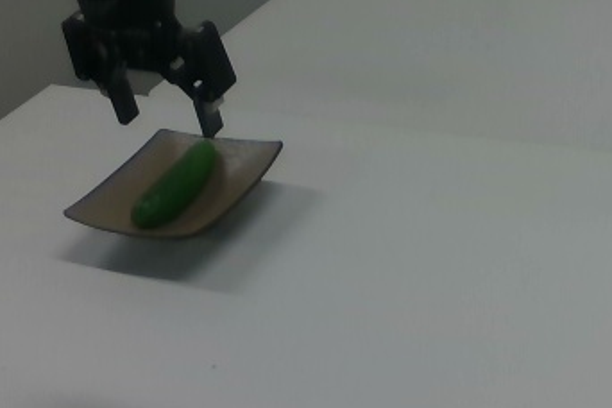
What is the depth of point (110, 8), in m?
0.847
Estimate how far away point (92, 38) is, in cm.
92.4
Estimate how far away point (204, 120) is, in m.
0.917
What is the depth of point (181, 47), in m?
0.898
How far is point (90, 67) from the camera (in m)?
0.943
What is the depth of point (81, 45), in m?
0.925
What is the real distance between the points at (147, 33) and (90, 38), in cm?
7.4
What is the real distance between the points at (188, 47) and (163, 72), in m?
0.039
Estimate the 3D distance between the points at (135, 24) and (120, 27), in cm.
1.2
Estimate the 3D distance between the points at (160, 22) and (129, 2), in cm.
3.2
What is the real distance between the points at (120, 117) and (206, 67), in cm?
13.2
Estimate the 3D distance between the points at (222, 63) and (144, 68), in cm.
7.1
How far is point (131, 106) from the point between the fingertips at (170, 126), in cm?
4.5
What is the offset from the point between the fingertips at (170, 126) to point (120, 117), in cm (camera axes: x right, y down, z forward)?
-4.6, -0.8, 0.6
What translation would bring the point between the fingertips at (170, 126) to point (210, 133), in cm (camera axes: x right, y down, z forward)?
4.0, 0.8, -3.0
